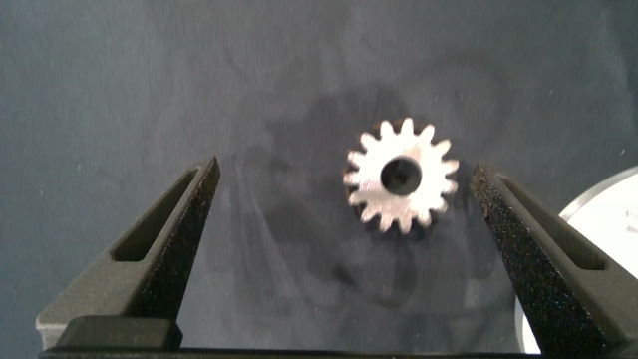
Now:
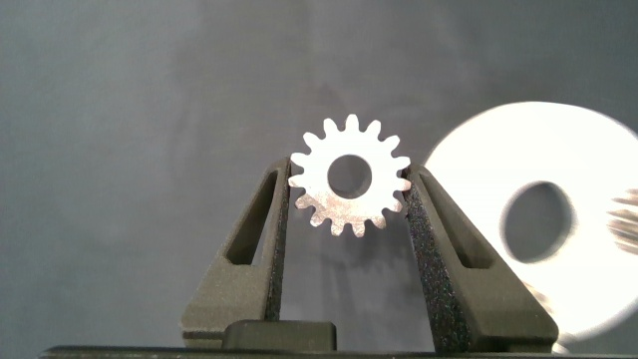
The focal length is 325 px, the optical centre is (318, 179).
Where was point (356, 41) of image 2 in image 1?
[478, 54]
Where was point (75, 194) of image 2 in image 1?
[83, 232]
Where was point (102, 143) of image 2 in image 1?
[118, 168]
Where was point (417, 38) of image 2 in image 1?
[564, 55]
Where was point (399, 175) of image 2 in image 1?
moved
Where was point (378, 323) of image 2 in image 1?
out of view
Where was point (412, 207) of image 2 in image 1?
on the gripper
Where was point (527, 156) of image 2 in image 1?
out of view
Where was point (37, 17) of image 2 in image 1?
out of view
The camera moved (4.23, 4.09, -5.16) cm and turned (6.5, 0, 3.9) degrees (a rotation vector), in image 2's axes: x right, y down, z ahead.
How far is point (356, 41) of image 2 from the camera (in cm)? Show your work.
Same point in image 1: (478, 54)
Lens distortion: small
With the camera's turn undone = (478, 54) rotated by (-6.5, 0, -3.9) degrees = (465, 85)
Parallax in x = 465 - 356 = 109 px
Pixels from centre = 465 - 318 = 147 px
Depth = (focal length * move right - pixels from centre * move ahead) / parallax = (325 * 4.23 - 147 * (-5.16)) / 109 = (1374.75 - (-758.52)) / 109 = 2133.27 / 109 = 19.6 cm
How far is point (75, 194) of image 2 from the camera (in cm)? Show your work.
Same point in image 1: (83, 232)
Lens distortion: small
With the camera's turn undone = (83, 232) rotated by (-6.5, 0, -3.9) degrees = (82, 287)
Parallax in y = 287 - 194 = 93 px
Pixels from centre = 287 - 179 = 108 px
Depth = (focal length * move down - pixels from centre * move ahead) / parallax = (325 * 4.09 - 108 * (-5.16)) / 93 = (1329.25 - (-557.28)) / 93 = 1886.53 / 93 = 20.3 cm
